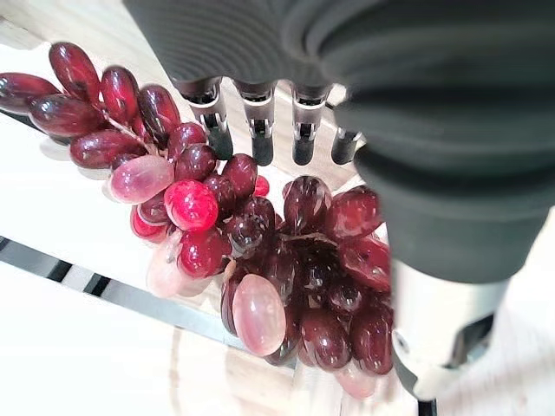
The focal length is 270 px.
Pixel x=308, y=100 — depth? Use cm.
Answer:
~12.7 centimeters.
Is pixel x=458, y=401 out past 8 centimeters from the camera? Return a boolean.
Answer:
True
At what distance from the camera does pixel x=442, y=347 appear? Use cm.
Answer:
~6.4 centimeters.
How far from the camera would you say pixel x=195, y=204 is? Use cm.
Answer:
~12.4 centimeters.
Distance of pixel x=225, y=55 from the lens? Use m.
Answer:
~0.070 meters.
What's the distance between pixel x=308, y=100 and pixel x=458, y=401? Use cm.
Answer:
~13.8 centimeters.
